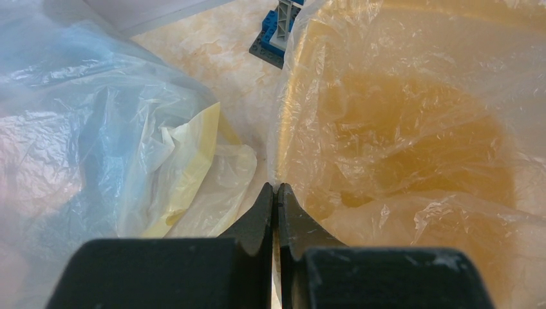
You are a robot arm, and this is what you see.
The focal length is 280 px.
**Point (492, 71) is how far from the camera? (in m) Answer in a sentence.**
The range from the camera to point (492, 71) is 0.223 meters.

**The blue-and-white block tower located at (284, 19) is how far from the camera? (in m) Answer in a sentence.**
The range from the camera to the blue-and-white block tower located at (284, 19) is 0.420 meters.

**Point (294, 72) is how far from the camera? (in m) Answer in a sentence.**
The range from the camera to point (294, 72) is 0.169 meters.

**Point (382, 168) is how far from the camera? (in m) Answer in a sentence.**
The range from the camera to point (382, 168) is 0.255 meters.

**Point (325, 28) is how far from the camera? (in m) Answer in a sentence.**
The range from the camera to point (325, 28) is 0.185 meters.

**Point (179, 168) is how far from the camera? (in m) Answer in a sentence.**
The range from the camera to point (179, 168) is 0.321 meters.

